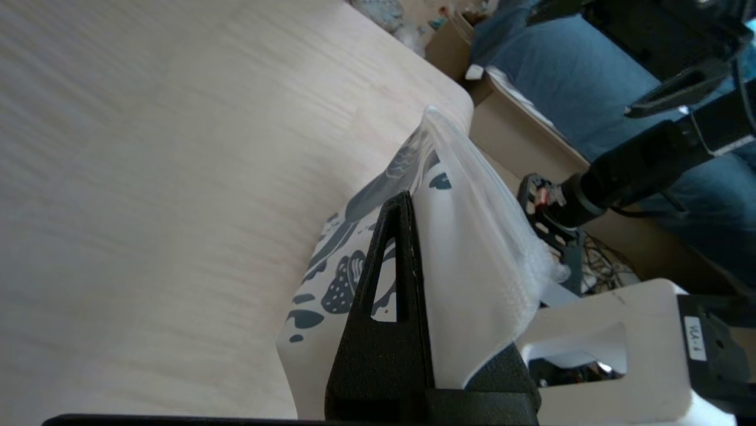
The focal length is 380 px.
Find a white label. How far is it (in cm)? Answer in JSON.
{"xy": [694, 335], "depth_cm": 33.3}
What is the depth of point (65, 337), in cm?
17.9
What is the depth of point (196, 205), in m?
0.237
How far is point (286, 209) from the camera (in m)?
0.267
